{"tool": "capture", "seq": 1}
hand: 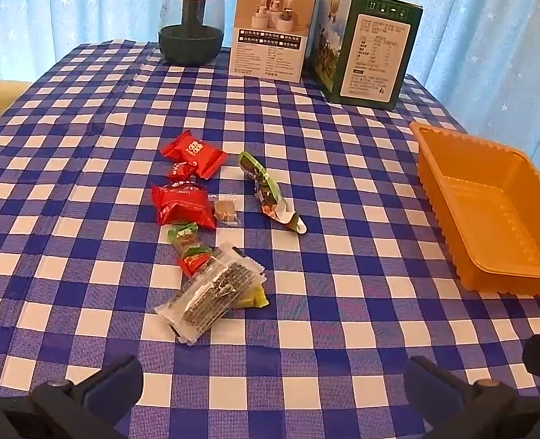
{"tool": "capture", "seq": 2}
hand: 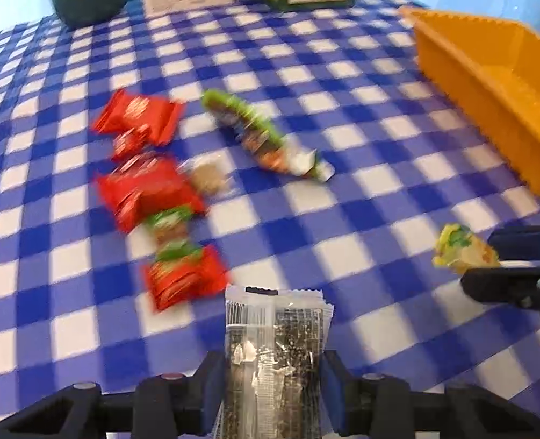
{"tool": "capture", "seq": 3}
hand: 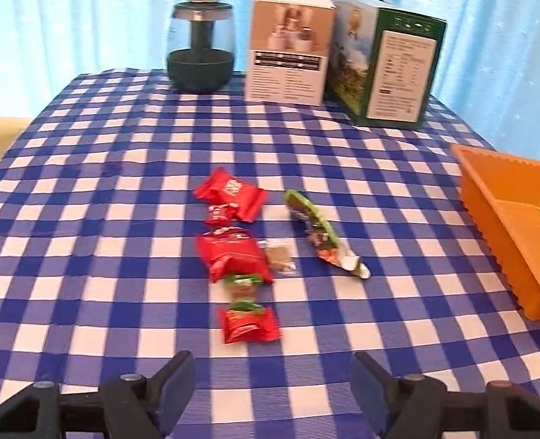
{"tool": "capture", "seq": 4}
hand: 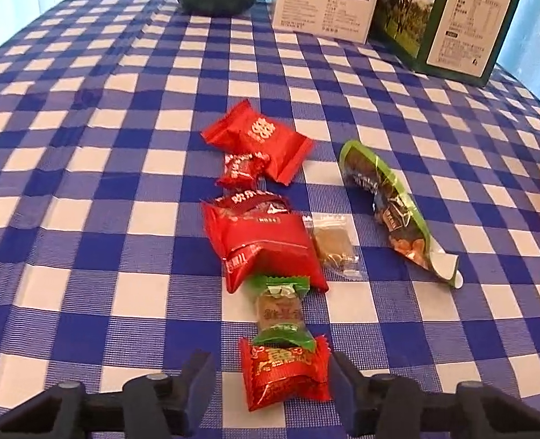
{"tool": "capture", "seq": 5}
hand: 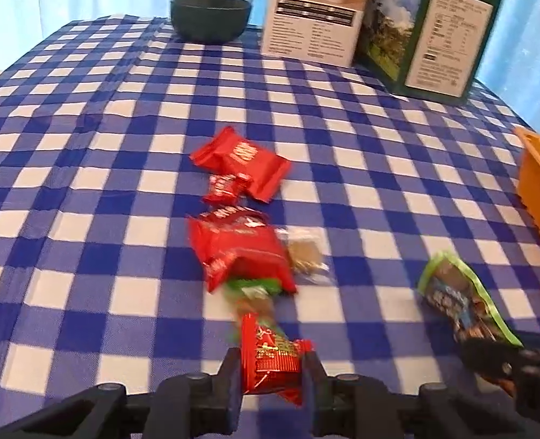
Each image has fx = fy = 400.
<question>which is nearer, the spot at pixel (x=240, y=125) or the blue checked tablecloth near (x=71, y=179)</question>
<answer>the blue checked tablecloth near (x=71, y=179)</answer>
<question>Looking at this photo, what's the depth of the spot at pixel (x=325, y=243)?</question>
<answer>around 11.2 inches</answer>
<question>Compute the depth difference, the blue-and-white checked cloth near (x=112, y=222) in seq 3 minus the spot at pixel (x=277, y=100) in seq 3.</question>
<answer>around -11.0 inches</answer>
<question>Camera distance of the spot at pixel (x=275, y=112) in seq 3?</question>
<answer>around 25.2 inches</answer>
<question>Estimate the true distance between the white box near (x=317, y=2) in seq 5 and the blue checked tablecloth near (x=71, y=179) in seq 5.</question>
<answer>around 16.0 inches</answer>
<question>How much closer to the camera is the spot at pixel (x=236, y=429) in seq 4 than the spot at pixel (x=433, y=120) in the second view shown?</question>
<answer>7.5 inches</answer>
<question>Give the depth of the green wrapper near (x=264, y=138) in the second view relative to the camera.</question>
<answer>around 11.2 inches</answer>
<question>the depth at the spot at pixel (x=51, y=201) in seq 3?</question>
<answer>around 16.3 inches</answer>
